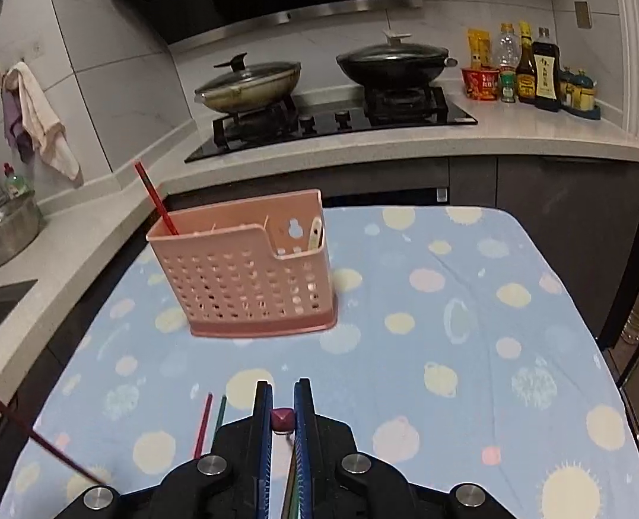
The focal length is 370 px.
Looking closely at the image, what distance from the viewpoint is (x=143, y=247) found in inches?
29.13

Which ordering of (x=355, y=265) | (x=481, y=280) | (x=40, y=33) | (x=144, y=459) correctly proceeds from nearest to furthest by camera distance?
(x=144, y=459) < (x=481, y=280) < (x=355, y=265) < (x=40, y=33)

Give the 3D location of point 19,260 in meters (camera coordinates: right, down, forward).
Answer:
(-0.708, -0.021, 0.664)

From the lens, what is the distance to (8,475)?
294mm

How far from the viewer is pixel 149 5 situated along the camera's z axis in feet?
2.939

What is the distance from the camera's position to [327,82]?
4.005ft

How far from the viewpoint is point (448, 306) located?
0.412 m

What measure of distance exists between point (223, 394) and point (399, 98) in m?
0.911

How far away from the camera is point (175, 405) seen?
0.348 meters

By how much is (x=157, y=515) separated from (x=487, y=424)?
1.008 ft

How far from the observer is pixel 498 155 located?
74.4 centimetres

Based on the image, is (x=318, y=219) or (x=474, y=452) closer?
(x=474, y=452)

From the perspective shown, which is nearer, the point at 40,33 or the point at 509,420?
the point at 509,420

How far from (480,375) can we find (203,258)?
30.3 cm

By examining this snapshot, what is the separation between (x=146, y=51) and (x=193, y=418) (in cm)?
118.5

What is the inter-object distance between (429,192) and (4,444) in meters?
0.939

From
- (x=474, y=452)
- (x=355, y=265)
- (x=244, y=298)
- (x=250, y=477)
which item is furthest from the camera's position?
(x=355, y=265)

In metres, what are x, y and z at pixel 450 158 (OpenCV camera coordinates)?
(0.294, -0.229, 0.767)

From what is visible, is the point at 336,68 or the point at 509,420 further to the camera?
the point at 336,68

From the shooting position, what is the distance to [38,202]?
0.885m

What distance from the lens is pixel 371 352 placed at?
1.229 feet

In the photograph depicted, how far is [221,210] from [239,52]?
1054 millimetres

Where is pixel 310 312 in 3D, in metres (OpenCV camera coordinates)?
(-0.010, 0.058, 0.406)
